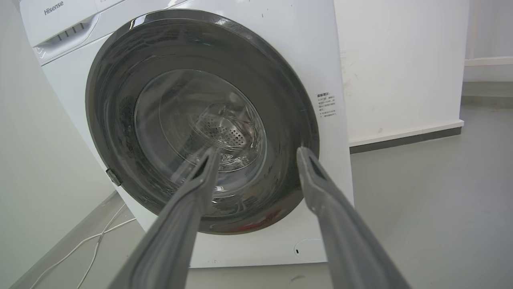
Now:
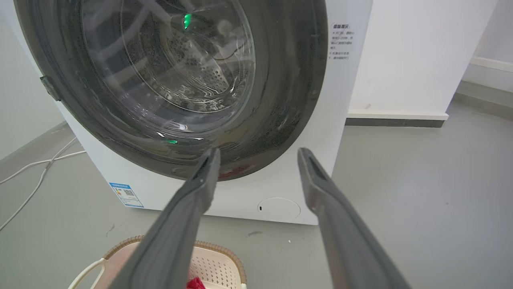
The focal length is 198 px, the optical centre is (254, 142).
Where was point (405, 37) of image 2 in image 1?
[393, 65]
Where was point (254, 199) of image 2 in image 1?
[289, 243]
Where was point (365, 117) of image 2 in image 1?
[380, 140]
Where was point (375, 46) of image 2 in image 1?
[368, 79]
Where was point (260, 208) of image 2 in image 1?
[297, 251]
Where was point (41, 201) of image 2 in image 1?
[98, 275]
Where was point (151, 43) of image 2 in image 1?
[185, 130]
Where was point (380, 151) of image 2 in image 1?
[404, 171]
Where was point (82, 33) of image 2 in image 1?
[136, 134]
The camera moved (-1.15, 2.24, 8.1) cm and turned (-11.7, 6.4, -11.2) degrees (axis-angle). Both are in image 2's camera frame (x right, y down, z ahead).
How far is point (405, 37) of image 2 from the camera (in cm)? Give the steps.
In image 1: (393, 65)
Lens distortion: too large to triangulate
Depth ~ 74.7 cm
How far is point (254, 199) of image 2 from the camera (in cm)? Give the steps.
In image 1: (289, 243)
Lens distortion: small
With the camera's turn undone = (289, 243) rotated by (11.7, -6.4, 11.2) degrees = (250, 198)
Disparity in x = 250 - 254 = -4 px, too small to triangulate
Depth ~ 53.2 cm
